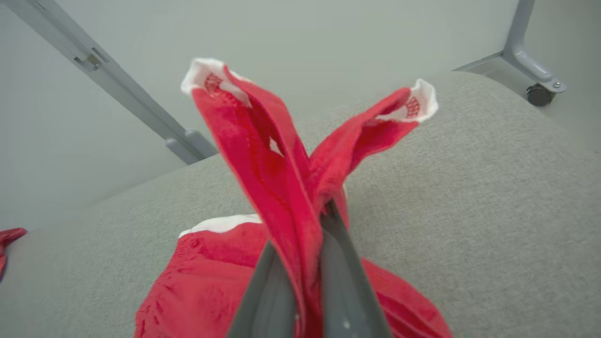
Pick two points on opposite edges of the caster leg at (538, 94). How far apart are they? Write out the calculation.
Physical size ~ 7.0 cm
Endpoints: (527, 88), (550, 102)
Size in pixels = sqrt((550 - 527)**2 + (102 - 88)**2) = 27 px
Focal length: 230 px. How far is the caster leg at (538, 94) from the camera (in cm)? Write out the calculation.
Distance = focal length * physical size / size in pixels = 230 * 7.0 / 27 = 59.6 cm
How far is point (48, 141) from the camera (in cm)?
60.0
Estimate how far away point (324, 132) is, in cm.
30.1
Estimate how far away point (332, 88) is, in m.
0.645
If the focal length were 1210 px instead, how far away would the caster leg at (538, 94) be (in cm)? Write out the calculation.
Distance = focal length * physical size / size in pixels = 1210 * 7.0 / 27 = 313.7 cm
